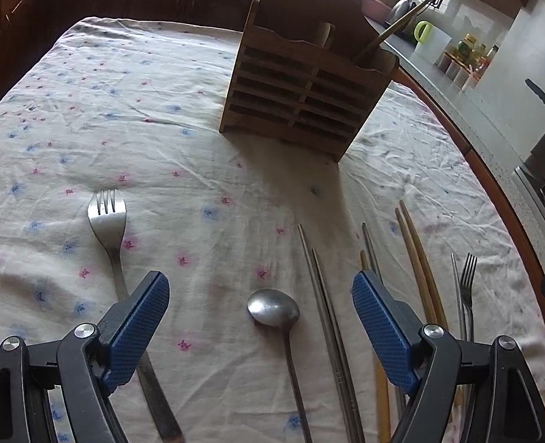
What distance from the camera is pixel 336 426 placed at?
15.1cm

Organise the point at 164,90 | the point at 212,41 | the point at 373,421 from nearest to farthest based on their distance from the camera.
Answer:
the point at 373,421, the point at 164,90, the point at 212,41

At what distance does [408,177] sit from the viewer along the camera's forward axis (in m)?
0.353

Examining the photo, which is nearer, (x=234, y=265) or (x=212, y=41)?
(x=234, y=265)

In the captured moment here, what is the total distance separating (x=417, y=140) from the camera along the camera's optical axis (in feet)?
1.470

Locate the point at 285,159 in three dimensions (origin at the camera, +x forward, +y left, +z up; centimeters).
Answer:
(28.6, -1.4, 6.3)

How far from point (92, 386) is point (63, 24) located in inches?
59.86

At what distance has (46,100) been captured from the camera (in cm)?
22.1

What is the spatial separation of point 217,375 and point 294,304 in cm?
7.1

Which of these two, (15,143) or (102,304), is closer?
(102,304)

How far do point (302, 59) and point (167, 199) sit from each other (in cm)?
16.4

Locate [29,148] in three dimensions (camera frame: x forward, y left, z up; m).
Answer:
(0.183, 0.219, 0.061)

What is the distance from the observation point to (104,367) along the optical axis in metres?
0.063

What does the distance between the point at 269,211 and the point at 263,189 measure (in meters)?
0.024

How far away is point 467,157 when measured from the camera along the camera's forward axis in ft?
1.738

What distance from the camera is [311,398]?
159 mm

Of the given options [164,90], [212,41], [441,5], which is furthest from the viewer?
[441,5]

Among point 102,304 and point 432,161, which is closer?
point 102,304

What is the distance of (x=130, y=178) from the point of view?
20.8 centimetres

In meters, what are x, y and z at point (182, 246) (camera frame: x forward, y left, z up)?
(0.193, 0.063, -0.018)

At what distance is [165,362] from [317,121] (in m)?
0.250

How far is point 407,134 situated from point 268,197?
1.122 ft

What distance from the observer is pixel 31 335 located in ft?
0.382
